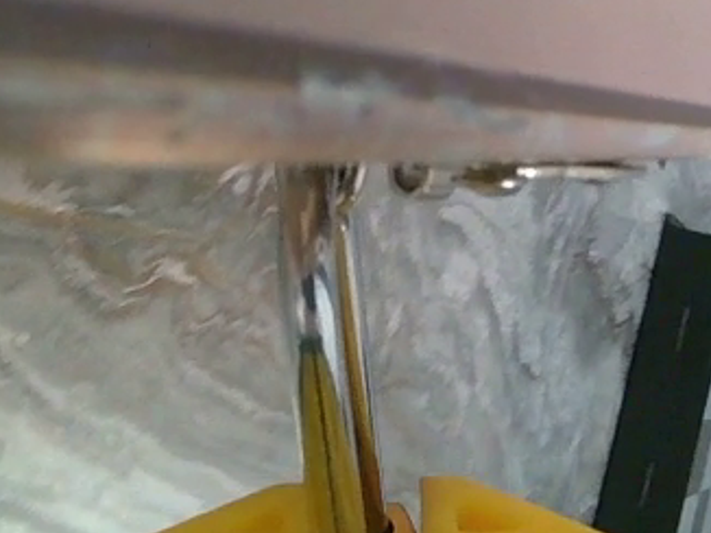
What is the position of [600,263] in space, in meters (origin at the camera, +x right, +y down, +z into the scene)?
(0.107, -0.002, 0.374)

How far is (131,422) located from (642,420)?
344 mm

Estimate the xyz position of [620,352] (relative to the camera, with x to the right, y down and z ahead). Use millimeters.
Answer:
(131, 42, 428)

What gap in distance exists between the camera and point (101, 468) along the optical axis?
15.1cm

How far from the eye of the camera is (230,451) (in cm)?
18.1

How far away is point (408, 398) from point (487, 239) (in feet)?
0.187

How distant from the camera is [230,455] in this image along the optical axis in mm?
181

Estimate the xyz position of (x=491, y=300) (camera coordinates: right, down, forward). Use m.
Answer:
(0.044, 0.011, 0.280)

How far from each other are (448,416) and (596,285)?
0.439 feet

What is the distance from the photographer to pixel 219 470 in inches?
7.05

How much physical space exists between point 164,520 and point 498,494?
0.332ft

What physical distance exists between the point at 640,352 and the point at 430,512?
393mm

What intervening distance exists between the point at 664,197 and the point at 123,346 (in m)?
0.357

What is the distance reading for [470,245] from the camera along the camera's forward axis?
0.843 feet

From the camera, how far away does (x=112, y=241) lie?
14.1cm

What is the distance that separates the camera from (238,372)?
177 millimetres

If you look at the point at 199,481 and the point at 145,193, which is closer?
the point at 145,193

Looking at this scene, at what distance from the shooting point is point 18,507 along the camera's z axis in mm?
138

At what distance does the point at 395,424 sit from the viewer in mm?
241
